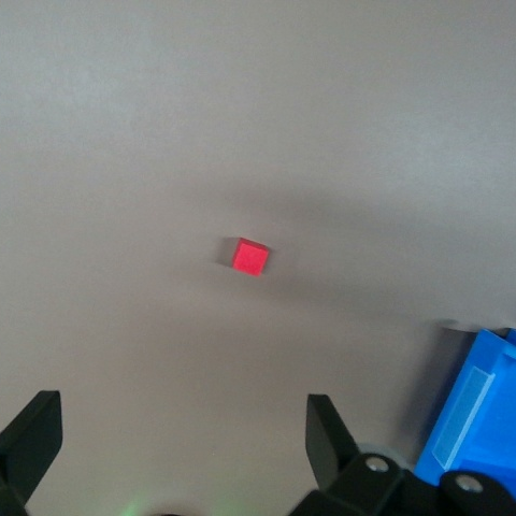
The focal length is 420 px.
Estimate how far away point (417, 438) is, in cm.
62.7
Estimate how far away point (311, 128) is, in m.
0.508
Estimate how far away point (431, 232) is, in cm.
54.2
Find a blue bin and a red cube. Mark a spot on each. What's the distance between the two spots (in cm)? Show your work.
Blue bin: pixel (492, 429), depth ~ 62.0 cm
Red cube: pixel (252, 253), depth ~ 52.3 cm
Offset in the image plane ~ 45.5 cm
Depth offset = 62.0 - 52.3 = 9.7 cm
Total distance = sqrt(offset in the image plane**2 + depth offset**2) = sqrt(45.5**2 + 9.7**2) = 46.5 cm
